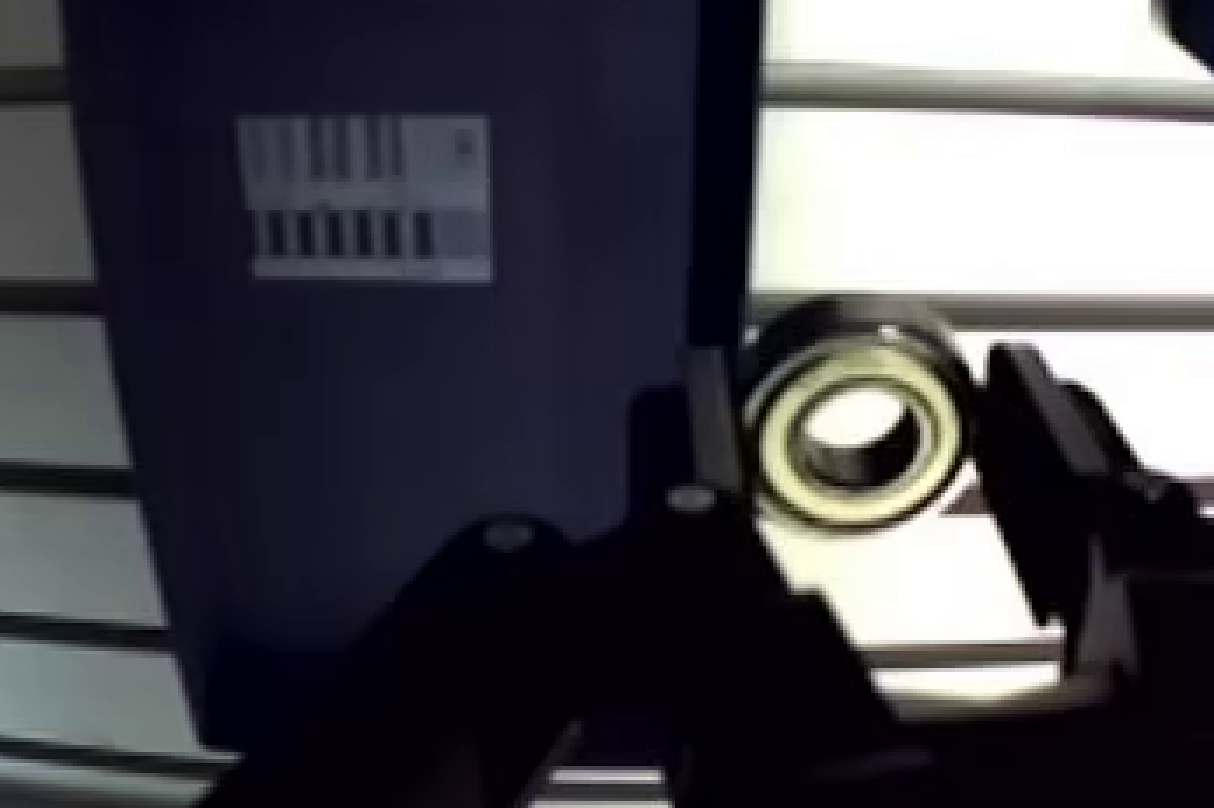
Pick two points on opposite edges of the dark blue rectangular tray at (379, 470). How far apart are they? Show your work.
Physical span ~ 12.7 cm
Edge pixels: (105, 302), (747, 222)
Apparent span = sqrt((747 - 105)**2 + (302 - 222)**2) = 647 px
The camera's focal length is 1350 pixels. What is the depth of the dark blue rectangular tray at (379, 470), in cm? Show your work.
Depth = focal length * physical span / apparent span = 1350 * 12.7 / 647 = 26.5 cm
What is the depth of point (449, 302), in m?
0.28
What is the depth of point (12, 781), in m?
0.36
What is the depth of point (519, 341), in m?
0.28
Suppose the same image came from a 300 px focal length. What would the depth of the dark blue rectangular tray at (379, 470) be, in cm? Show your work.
Depth = focal length * physical span / apparent span = 300 * 12.7 / 647 = 5.9 cm
